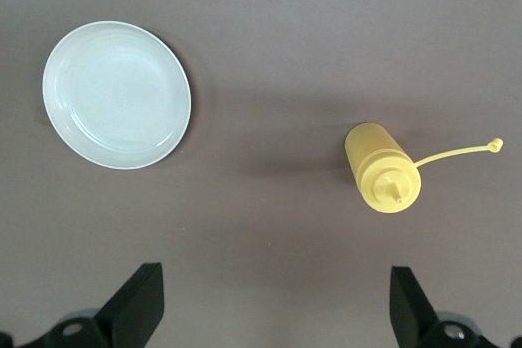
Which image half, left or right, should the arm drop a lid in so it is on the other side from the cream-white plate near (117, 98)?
right
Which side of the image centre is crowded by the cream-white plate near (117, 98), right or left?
left
